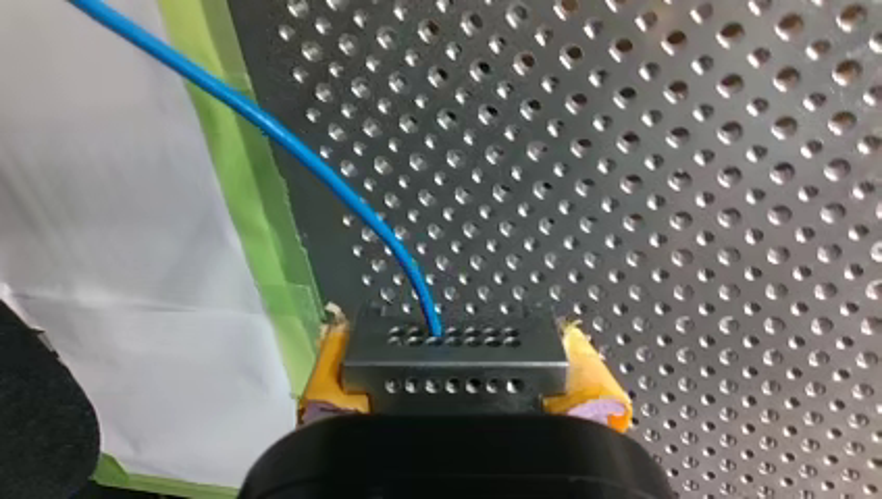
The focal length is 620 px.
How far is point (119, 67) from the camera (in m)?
0.344
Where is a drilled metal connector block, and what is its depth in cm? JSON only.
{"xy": [485, 369], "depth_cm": 10.9}
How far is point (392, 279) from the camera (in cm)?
35.9
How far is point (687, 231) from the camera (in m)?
0.288
